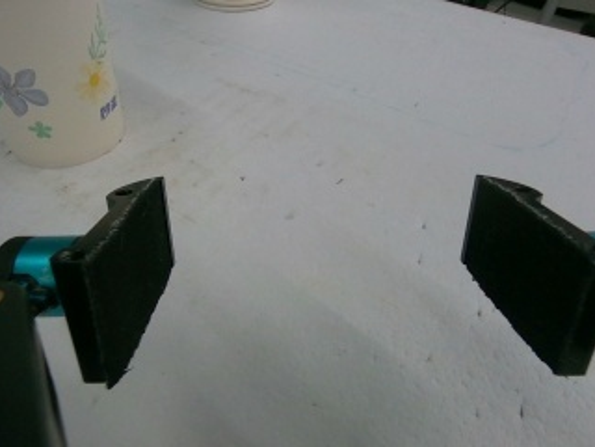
Checking: how far is the spot at 216,49 from my camera right now?
Answer:
approx. 27.5cm
Camera-to-spot at 237,377 range?
Answer:
approx. 12.3cm
What margin of depth does the spot at 186,90 have over the spot at 454,325?
Answer:
approx. 9.5cm
